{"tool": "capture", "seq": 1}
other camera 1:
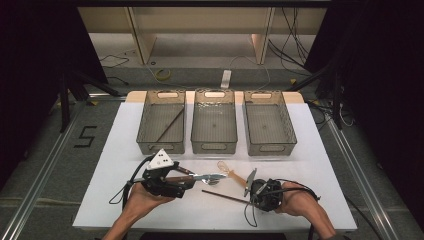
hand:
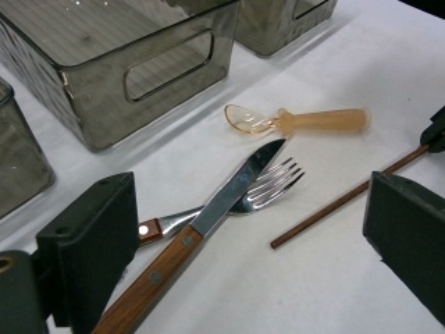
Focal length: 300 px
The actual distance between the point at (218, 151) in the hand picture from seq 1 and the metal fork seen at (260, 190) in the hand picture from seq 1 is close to 4.6cm.
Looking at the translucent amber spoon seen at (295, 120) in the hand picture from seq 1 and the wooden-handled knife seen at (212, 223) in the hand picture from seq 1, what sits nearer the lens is the wooden-handled knife.
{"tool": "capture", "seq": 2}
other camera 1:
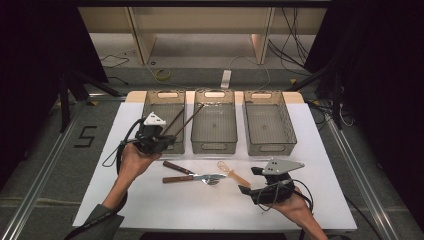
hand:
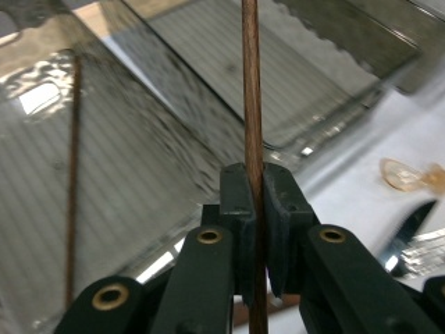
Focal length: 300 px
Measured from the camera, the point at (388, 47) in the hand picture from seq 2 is 23.6cm away.
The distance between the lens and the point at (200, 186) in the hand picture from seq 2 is 22.7cm.
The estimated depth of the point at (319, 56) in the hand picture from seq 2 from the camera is 30.0cm.
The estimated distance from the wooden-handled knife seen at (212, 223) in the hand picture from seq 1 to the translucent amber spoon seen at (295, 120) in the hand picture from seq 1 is 11.8cm.
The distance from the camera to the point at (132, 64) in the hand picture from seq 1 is 19.0cm.
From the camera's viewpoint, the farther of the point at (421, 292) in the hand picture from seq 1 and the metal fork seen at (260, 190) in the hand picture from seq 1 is the metal fork seen at (260, 190) in the hand picture from seq 1.
